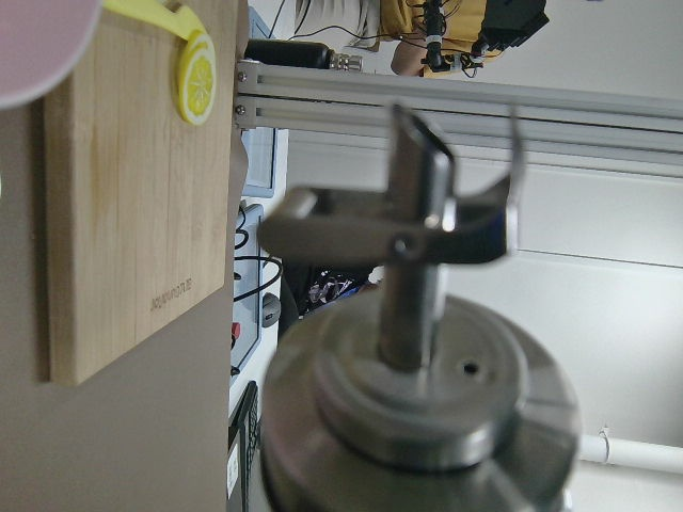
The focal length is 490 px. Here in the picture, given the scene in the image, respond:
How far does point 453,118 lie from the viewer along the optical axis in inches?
19.75

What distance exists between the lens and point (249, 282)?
0.923 meters

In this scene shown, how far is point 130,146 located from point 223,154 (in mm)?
162

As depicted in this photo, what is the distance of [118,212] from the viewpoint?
304 mm

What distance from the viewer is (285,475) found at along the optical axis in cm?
15.3

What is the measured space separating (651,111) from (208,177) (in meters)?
0.420

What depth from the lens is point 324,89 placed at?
50.4 centimetres

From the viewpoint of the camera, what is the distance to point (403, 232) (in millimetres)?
144

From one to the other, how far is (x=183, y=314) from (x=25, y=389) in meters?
0.198

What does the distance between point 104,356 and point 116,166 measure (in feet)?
0.385

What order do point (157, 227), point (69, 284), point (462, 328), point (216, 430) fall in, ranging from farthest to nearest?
point (216, 430)
point (157, 227)
point (69, 284)
point (462, 328)

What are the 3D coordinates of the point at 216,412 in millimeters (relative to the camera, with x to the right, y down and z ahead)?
(-151, 188, 589)

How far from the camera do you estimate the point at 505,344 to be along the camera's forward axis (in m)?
0.174

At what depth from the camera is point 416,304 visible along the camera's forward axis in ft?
0.493

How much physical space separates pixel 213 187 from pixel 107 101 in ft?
0.588

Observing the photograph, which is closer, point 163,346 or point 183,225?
point 183,225

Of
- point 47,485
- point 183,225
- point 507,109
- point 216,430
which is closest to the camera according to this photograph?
point 47,485

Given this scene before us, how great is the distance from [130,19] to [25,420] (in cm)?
23.5

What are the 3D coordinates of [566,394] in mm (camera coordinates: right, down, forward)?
(77, 48, 171)

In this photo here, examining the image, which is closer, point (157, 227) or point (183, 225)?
point (157, 227)

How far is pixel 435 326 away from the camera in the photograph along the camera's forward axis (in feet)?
0.521

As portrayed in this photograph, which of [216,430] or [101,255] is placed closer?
[101,255]

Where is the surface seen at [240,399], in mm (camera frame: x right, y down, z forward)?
(-219, 311, 1058)
